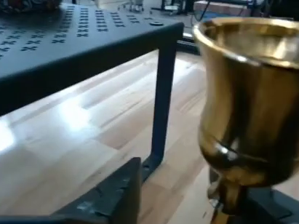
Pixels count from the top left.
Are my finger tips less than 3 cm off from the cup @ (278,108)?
No.
